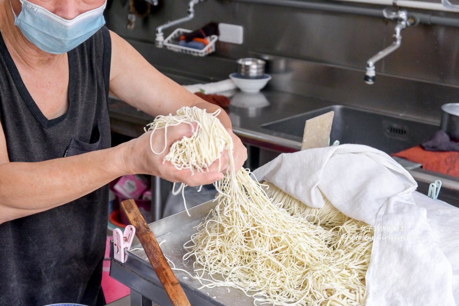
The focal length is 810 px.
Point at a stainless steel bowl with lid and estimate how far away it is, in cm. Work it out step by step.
Pixel: (251, 68)
Endpoints: (237, 66), (264, 69)
Span in the image = sqrt((264 - 237)^2 + (69 - 66)^2) = 27 px
Physical span: about 8.9 cm
Depth = focal length * physical span / span in the image = 810 * 8.9 / 27 = 267.0 cm
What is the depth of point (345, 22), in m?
2.525
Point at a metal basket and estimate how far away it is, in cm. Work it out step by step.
Pixel: (187, 49)
Endpoints: (164, 40), (215, 47)
Span in the image = sqrt((215 - 164)^2 + (47 - 40)^2) = 51 px
Physical span: about 17.8 cm
Depth = focal length * physical span / span in the image = 810 * 17.8 / 51 = 282.7 cm
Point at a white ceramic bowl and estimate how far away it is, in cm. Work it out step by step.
Pixel: (250, 83)
Endpoints: (232, 81), (266, 83)
Span in the image = sqrt((266 - 232)^2 + (83 - 81)^2) = 34 px
Physical span: about 11.2 cm
Depth = focal length * physical span / span in the image = 810 * 11.2 / 34 = 266.8 cm
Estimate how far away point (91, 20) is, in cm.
177.0
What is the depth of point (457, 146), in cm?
211.6
